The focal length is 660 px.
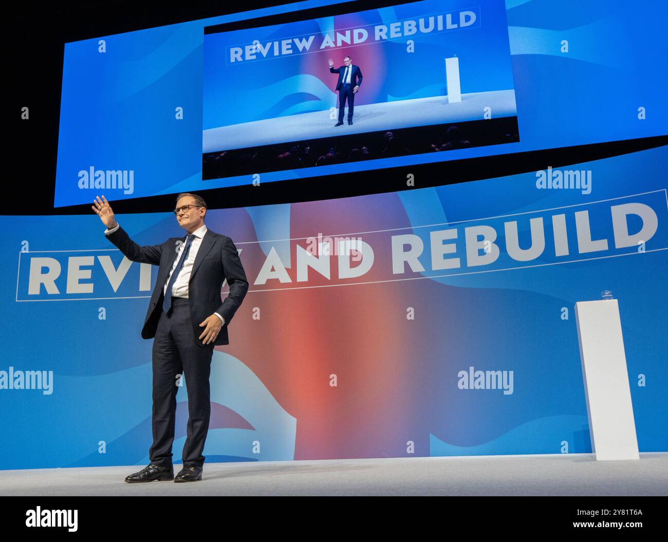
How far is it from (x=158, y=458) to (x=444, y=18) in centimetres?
363

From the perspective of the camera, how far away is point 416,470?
345 centimetres

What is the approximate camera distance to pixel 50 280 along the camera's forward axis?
15.8 feet

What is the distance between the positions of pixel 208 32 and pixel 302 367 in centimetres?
281

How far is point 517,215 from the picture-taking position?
4562mm

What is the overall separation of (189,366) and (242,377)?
4.67 feet

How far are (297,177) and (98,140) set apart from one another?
1.68 metres

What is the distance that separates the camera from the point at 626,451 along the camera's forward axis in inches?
140

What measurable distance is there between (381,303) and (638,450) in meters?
1.83

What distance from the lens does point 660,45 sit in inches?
177

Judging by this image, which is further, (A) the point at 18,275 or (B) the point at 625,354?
(A) the point at 18,275

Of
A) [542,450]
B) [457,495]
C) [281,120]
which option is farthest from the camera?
[281,120]

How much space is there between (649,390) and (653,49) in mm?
2286

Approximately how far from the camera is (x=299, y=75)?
514cm

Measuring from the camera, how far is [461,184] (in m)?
4.67

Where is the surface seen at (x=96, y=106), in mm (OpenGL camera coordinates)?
(-1917, 1334, -5367)

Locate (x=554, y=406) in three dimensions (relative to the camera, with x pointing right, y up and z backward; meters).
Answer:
(1.42, -0.87, -4.27)

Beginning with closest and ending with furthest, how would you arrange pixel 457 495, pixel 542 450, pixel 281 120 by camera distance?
pixel 457 495 → pixel 542 450 → pixel 281 120

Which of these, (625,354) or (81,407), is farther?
(81,407)

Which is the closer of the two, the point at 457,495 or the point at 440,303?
the point at 457,495

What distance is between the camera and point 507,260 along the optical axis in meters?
4.51

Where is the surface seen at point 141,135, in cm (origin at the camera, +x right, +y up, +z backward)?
(-153, 107, -525)

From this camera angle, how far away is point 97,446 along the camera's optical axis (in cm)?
460
